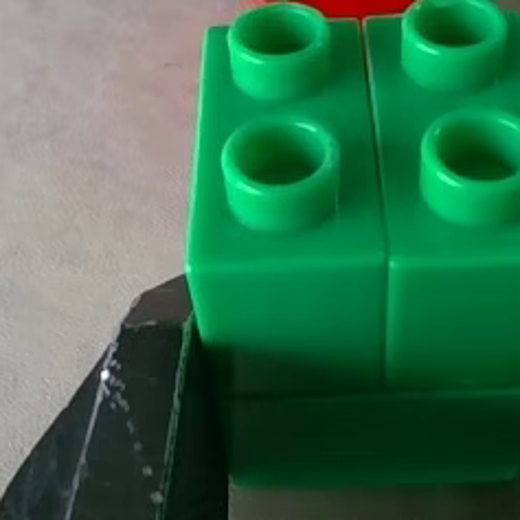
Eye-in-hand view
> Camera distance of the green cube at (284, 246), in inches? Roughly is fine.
3 inches.
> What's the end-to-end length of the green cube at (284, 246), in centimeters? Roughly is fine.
4 centimeters.
